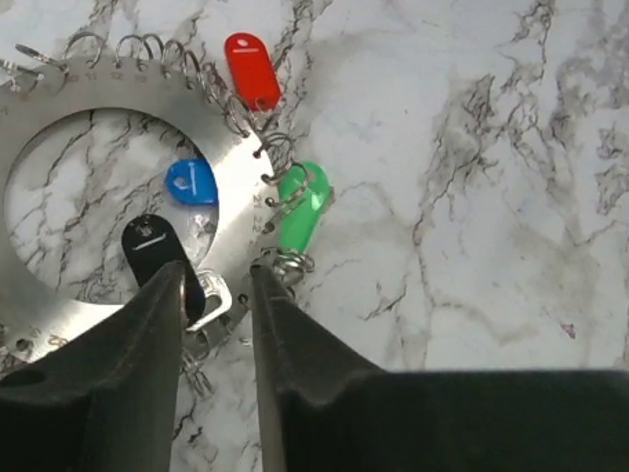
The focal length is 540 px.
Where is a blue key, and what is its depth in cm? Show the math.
Pixel: (189, 178)
Edges: (166, 182), (214, 182)
Size in the image = 214 - 166 = 48 px
True size: about 2.1 cm
Depth = focal length * true size / size in the image = 540 * 2.1 / 48 = 23.6 cm
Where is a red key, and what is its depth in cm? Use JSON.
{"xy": [247, 57], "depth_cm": 27.0}
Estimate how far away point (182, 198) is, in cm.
23.2
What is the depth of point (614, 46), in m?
0.374
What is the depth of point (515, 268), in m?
0.271
